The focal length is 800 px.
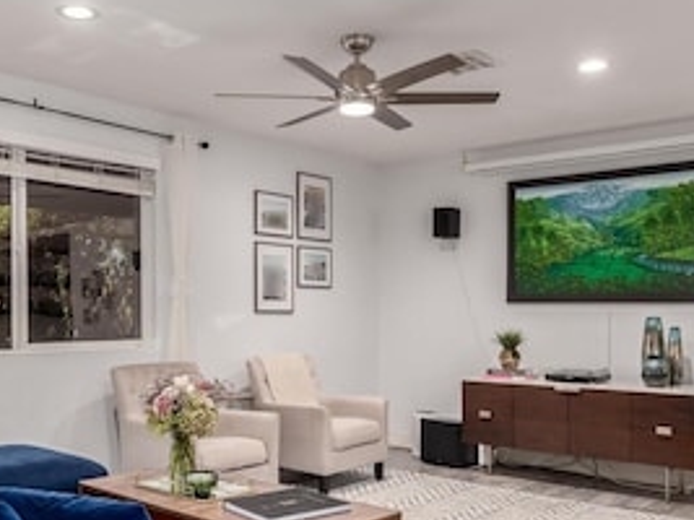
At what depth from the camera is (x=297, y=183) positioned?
6439 mm

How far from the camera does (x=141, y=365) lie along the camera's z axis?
5.03 m

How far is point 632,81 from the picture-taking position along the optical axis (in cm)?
490

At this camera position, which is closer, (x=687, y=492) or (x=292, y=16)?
(x=292, y=16)

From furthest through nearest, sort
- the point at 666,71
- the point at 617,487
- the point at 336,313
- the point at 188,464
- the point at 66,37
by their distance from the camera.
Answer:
the point at 336,313
the point at 617,487
the point at 666,71
the point at 66,37
the point at 188,464

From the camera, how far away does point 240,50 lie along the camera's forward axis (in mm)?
4131

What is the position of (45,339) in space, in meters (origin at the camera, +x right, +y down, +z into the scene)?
(-1.84, 0.48, 4.69)

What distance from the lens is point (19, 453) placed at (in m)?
3.88

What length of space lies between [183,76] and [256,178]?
5.16 feet

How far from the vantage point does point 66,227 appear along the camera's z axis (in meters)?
4.88

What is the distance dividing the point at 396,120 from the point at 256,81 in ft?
3.41

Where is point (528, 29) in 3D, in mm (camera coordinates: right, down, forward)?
(847, -1083, 3965)

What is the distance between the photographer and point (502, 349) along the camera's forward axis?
249 inches

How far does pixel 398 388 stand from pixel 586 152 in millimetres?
2572

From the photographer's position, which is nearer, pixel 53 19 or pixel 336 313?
pixel 53 19

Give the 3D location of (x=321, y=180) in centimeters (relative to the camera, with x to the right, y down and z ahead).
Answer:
(-24, -65, 670)

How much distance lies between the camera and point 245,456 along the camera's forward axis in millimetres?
4557

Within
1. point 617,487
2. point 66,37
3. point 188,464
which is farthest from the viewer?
point 617,487

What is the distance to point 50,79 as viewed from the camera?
4633 millimetres

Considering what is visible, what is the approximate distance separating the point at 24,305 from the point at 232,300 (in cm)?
163

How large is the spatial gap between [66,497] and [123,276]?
11.9 feet

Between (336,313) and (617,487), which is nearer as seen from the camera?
(617,487)

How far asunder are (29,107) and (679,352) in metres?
4.53
